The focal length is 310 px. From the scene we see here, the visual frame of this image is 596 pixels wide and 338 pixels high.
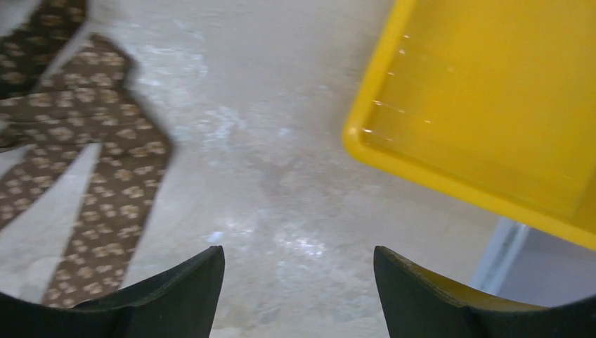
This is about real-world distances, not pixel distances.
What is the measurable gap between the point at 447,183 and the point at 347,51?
0.14 meters

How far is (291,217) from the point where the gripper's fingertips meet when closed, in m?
0.14

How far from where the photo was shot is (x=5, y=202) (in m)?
0.28

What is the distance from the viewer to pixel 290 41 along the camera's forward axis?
0.847 ft

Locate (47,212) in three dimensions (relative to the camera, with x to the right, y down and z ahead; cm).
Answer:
(-24.2, 3.7, 28.5)

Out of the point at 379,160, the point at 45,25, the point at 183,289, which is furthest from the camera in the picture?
the point at 45,25

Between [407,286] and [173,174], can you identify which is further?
[173,174]

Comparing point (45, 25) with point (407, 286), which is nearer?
point (407, 286)

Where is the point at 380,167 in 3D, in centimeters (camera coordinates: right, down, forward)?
(5.5, -0.3, 21.6)

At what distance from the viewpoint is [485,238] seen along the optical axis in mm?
289

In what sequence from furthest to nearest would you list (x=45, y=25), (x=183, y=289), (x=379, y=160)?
(x=45, y=25) > (x=379, y=160) > (x=183, y=289)

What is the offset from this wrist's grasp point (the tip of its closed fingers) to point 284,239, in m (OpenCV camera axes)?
(-0.016, 0.027, 0.143)

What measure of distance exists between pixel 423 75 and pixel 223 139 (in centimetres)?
18.4

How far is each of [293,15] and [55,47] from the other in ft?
0.67

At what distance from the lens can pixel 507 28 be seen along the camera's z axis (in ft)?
0.84

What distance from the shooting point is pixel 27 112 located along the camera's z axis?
0.24 m

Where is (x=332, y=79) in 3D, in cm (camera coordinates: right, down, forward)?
(2.5, -8.1, 26.4)

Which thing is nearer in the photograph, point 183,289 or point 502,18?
point 183,289

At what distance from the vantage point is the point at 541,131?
269 mm

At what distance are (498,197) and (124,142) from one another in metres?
0.30

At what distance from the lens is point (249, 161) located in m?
0.28

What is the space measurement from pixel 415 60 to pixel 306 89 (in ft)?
0.32

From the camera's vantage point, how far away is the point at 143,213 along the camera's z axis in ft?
0.93

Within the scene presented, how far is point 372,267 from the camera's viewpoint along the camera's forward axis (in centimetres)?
29.4

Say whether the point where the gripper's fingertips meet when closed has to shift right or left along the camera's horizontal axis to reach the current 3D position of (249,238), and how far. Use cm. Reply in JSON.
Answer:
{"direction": "left", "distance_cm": 4.9}

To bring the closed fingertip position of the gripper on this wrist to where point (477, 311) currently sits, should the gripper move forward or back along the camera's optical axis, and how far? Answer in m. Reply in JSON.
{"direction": "back", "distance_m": 0.082}

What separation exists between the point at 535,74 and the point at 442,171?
0.11 metres
